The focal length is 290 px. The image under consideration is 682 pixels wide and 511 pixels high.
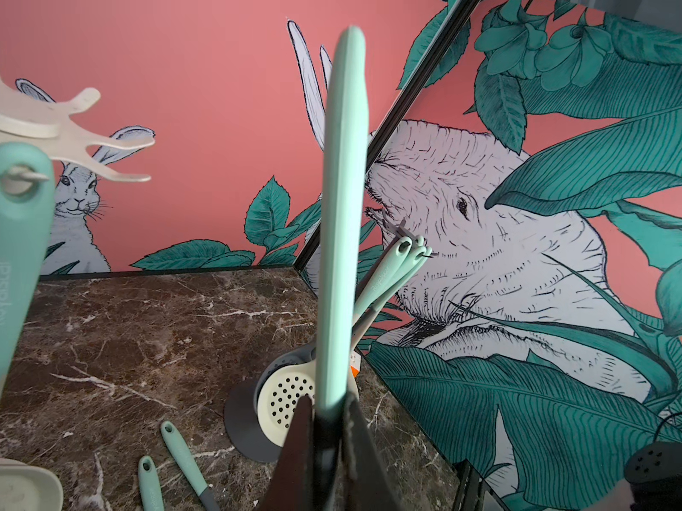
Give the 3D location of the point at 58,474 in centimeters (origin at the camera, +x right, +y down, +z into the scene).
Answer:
(-32.2, 23.4, 31.6)

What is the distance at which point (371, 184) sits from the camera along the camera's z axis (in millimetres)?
935

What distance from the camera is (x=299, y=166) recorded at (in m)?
0.771

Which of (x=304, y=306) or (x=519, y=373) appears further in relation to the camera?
(x=304, y=306)

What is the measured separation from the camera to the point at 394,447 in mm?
663

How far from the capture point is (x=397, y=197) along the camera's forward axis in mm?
886

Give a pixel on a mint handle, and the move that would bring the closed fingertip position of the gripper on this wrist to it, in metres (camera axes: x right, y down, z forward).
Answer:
(344, 199), offset (0.005, -0.061, -0.029)

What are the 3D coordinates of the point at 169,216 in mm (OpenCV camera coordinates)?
(-367, -78, 591)

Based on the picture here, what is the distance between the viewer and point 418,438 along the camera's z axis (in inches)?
28.87

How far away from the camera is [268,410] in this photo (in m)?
0.407

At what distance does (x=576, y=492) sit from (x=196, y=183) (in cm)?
104.3

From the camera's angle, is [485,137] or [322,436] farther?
[485,137]

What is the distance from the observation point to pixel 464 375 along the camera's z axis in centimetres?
79.0

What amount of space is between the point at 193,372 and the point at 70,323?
202 mm

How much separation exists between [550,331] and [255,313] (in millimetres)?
697

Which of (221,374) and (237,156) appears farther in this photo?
(237,156)

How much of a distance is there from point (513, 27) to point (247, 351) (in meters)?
0.963

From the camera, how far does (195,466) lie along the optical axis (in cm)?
39.4
